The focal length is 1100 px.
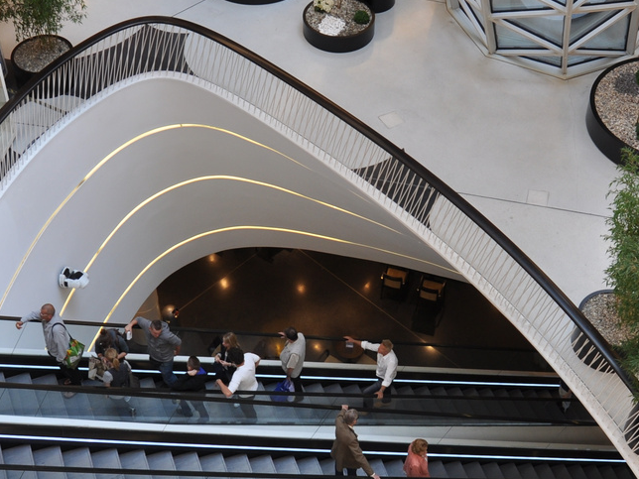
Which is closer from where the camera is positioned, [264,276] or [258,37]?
[258,37]

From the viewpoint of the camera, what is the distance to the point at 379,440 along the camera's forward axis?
1318cm

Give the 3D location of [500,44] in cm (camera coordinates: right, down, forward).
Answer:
(270, -290, 1657)

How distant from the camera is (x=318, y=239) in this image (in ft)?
60.4

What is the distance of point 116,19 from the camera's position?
17.1 meters

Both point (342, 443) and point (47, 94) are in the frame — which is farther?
point (47, 94)

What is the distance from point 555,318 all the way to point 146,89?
6848mm

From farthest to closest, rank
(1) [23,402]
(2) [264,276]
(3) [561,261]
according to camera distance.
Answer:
1. (2) [264,276]
2. (3) [561,261]
3. (1) [23,402]

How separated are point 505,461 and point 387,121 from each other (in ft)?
16.3

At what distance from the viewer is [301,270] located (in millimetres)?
20372

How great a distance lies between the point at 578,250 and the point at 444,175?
2117 millimetres

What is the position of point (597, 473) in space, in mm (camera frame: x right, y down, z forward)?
(3684, 3099, 14372)

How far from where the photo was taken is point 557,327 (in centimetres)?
1266

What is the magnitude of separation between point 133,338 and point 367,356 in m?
4.66

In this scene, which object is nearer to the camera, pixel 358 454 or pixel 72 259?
pixel 358 454

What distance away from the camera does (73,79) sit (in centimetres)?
1448

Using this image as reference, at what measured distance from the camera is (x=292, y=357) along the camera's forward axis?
1313cm

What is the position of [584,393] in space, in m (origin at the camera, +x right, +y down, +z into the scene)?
(3.03, 1.76, 12.45)

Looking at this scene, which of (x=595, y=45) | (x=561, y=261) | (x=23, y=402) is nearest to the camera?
(x=23, y=402)

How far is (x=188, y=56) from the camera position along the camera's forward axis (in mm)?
15849

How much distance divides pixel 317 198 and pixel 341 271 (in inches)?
138

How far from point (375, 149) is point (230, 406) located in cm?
412

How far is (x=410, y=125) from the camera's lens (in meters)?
15.5
